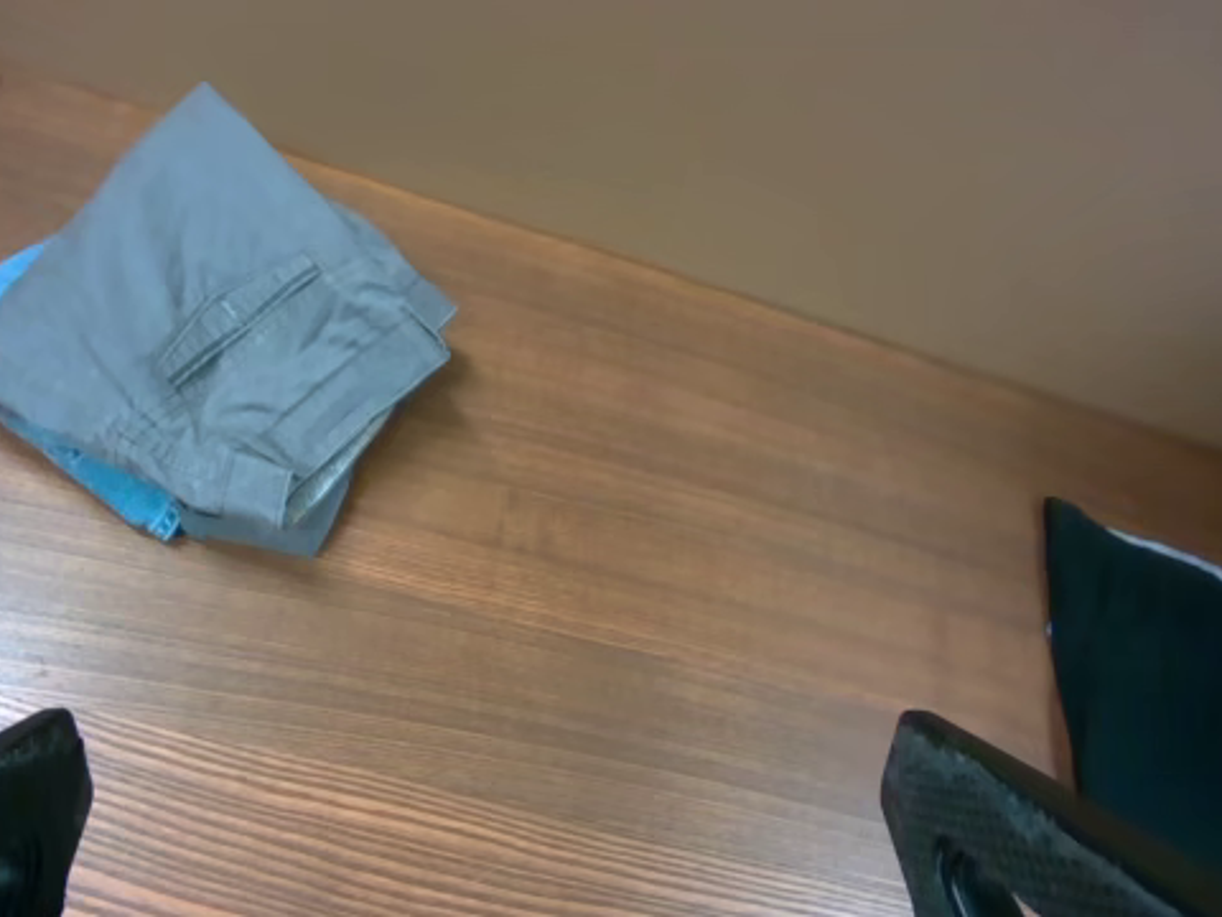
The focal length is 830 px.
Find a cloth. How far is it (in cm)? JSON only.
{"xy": [227, 360], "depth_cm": 53.3}
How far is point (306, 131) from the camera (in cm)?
71.9
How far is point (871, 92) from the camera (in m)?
0.604
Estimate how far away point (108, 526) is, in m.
0.533
